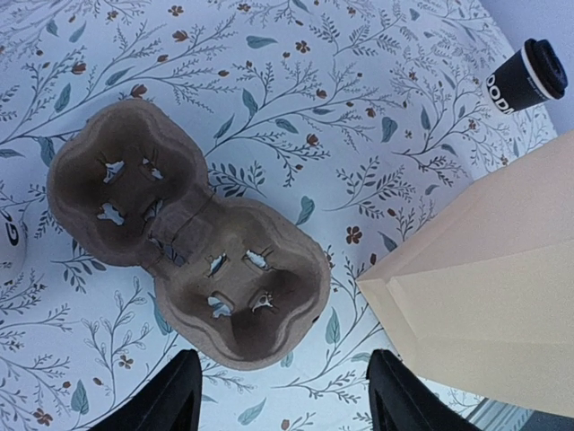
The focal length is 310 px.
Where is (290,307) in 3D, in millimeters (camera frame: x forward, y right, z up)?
(202, 4, -66)

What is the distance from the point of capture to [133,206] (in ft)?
0.72

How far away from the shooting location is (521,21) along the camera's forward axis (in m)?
0.41

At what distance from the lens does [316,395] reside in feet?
0.76

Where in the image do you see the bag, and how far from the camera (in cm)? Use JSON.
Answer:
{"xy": [484, 287], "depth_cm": 11.9}

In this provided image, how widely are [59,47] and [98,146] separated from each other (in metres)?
0.16

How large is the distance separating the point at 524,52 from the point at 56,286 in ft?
1.85

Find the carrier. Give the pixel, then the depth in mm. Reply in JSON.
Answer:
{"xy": [188, 238], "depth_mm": 189}

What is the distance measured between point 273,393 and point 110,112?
252 mm

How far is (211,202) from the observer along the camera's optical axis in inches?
7.92

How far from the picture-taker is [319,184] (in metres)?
0.27

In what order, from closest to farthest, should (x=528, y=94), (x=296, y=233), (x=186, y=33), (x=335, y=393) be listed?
(x=296, y=233) < (x=335, y=393) < (x=186, y=33) < (x=528, y=94)

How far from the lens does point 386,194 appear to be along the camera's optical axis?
28.4 cm

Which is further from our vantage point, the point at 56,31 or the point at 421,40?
the point at 421,40

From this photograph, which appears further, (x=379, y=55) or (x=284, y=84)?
(x=379, y=55)

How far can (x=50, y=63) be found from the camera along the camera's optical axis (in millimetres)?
218

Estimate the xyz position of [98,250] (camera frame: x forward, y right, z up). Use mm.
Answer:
(171, -120, -26)

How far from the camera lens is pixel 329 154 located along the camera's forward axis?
0.28 meters

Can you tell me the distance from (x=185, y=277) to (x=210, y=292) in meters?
0.03
